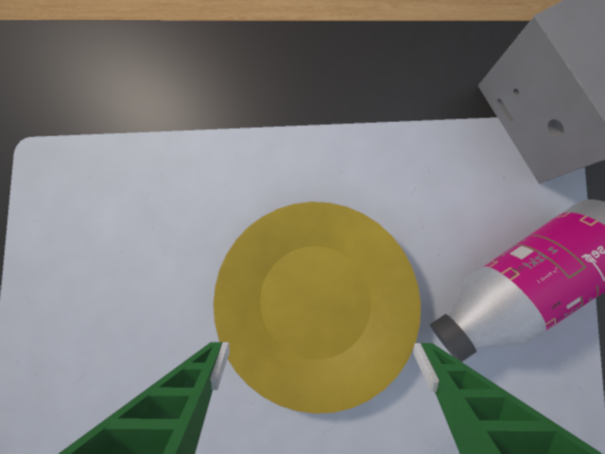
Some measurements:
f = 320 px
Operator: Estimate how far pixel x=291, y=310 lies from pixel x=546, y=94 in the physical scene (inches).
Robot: 9.0 inches.
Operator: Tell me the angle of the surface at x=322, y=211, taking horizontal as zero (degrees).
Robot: 19 deg.
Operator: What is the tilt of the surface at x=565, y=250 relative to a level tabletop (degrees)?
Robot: 31 deg.
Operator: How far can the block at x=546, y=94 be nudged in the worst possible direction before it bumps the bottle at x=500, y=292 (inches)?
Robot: 0.8 inches.
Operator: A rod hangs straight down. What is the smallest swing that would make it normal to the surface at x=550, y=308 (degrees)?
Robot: 19 deg.
